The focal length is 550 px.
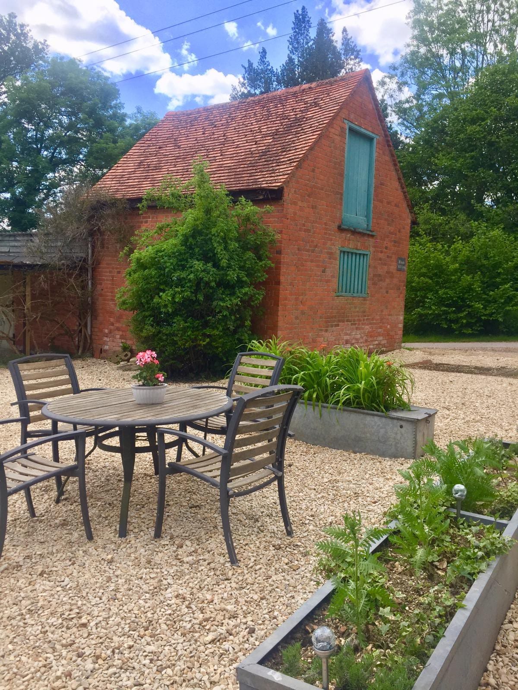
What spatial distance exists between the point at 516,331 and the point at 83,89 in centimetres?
2176

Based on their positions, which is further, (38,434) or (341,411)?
(341,411)

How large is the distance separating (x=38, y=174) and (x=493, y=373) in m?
21.9

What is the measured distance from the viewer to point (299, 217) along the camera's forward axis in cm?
1053

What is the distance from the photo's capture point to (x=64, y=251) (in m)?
12.0

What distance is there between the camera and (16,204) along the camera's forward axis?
25.2m

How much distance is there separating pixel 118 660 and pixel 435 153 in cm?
2952

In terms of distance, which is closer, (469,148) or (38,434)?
(38,434)

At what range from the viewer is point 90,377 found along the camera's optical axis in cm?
976

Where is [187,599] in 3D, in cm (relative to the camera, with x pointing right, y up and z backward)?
(-37, -134, -288)

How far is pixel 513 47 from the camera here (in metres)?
29.4

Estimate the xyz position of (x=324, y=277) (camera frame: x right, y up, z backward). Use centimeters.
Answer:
(138, 141, -1151)

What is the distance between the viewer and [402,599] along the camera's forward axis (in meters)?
2.47

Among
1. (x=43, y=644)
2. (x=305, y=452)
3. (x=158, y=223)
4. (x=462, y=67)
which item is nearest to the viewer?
(x=43, y=644)

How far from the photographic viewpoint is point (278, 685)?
176 cm

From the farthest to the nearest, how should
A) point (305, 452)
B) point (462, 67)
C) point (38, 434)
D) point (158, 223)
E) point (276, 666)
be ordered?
point (462, 67)
point (158, 223)
point (305, 452)
point (38, 434)
point (276, 666)

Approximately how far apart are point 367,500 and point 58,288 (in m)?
10.2

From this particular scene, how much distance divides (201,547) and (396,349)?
471 inches

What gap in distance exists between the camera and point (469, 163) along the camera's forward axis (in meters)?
25.5

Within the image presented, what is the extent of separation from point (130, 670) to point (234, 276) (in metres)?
7.27

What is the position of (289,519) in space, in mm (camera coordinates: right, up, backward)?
(202, -1176, -3699)

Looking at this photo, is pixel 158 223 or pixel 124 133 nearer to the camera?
pixel 158 223

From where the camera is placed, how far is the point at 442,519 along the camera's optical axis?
3.06 meters
